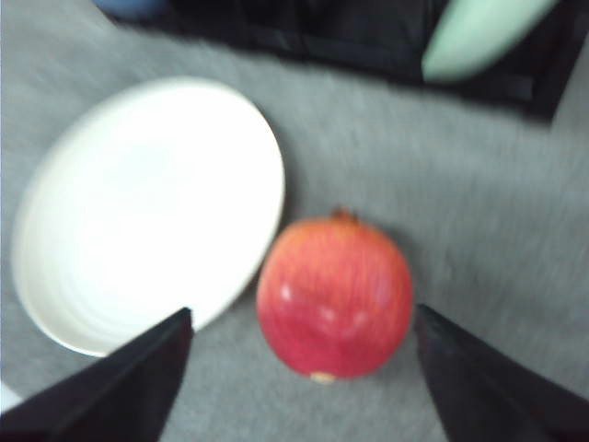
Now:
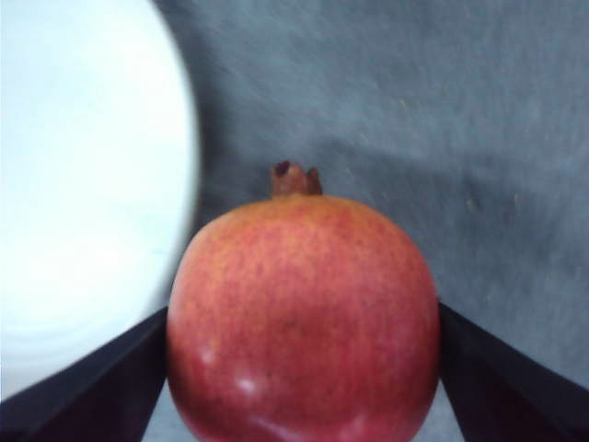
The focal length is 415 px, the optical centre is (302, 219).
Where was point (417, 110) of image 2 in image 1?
[419, 212]
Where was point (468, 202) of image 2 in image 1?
[448, 273]
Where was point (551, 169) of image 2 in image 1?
[504, 259]
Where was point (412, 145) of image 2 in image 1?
[414, 233]
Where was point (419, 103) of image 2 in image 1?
[420, 209]
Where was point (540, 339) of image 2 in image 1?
hidden
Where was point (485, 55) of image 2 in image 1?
[464, 186]
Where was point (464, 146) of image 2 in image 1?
[447, 238]
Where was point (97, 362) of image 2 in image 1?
on the gripper
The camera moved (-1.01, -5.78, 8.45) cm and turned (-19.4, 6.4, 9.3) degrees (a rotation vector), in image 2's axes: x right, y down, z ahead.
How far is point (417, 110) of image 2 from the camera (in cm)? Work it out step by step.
Same point in image 1: (419, 212)
Lens distortion: small
Without the rotation = (419, 212) rotated by (19.4, -6.4, -9.3) degrees = (362, 51)
Disparity in y = 51 - 110 = -59 px
Pixels from centre = 51 - 219 = -168 px
Depth = (focal length * move down - pixels from centre * move ahead) / disparity = (415 * (-5.78) - (-168) * 8.45) / (-59) = (-2398.7 - (-1419.6)) / (-59) = -979.1 / (-59) = 16.6 cm
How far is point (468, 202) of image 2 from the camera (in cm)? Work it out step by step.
Same point in image 1: (448, 273)
Lens distortion: small
Without the rotation = (448, 273) rotated by (19.4, -6.4, -9.3) degrees = (395, 111)
Disparity in y = 111 - 202 = -91 px
Pixels from centre = 111 - 219 = -108 px
Depth = (focal length * move down - pixels from centre * move ahead) / disparity = (415 * (-5.78) - (-108) * 8.45) / (-91) = (-2398.7 - (-912.6)) / (-91) = -1486.1 / (-91) = 16.3 cm
